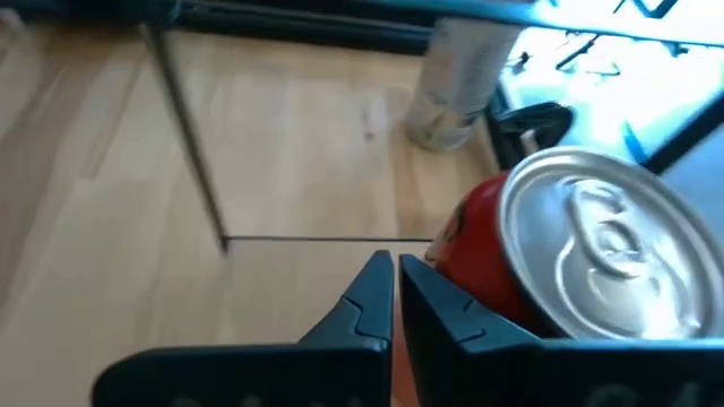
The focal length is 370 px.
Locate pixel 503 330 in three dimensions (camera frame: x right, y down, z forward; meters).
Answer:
(0.023, 0.021, 0.062)

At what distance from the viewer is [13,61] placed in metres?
0.29

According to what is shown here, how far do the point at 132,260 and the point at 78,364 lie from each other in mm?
61

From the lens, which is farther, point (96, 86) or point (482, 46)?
point (96, 86)

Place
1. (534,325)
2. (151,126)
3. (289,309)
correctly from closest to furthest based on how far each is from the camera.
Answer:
(534,325)
(289,309)
(151,126)

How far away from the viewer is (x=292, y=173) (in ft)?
0.92

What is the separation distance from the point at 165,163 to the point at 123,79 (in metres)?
0.10

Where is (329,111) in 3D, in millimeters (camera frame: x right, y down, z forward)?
(-35, -83, 321)

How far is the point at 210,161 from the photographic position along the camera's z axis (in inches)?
10.78

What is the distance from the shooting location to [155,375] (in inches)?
1.32

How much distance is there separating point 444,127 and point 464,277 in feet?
0.67

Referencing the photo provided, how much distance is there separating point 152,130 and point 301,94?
0.12m

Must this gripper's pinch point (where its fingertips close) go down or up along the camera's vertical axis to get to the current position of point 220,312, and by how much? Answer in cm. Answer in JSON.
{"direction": "down", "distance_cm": 4.6}

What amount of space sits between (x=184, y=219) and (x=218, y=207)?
23 mm

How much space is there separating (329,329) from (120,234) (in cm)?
23.1

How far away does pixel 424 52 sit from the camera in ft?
1.26

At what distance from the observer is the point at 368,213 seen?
0.27 m

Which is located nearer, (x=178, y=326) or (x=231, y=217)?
(x=178, y=326)

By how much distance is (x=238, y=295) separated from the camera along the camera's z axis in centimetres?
18.3

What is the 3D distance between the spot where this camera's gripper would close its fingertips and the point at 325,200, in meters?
0.17

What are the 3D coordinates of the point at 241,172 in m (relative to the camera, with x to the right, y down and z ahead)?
(-0.095, -0.025, 0.273)

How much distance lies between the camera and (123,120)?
0.28 meters

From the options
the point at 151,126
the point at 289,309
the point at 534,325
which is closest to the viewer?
the point at 534,325

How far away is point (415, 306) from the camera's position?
81mm

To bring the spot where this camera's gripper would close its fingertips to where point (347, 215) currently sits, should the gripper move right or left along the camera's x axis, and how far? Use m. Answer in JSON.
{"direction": "left", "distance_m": 0.026}

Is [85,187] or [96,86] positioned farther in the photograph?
[96,86]

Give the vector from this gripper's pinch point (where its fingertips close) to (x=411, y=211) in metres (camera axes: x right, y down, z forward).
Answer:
(0.021, -0.013, 0.171)
